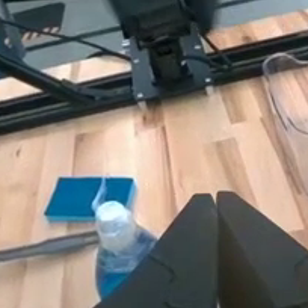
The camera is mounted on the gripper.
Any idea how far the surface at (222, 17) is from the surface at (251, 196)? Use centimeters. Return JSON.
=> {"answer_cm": 229.6}
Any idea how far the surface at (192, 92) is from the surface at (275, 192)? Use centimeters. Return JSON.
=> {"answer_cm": 25.1}
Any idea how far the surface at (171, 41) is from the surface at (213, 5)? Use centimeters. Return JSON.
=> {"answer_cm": 51.3}
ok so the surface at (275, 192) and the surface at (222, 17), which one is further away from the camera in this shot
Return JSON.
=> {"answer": "surface at (222, 17)"}
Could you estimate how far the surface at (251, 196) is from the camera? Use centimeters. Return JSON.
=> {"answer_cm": 58.5}
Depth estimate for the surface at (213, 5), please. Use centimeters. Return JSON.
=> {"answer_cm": 23.4}
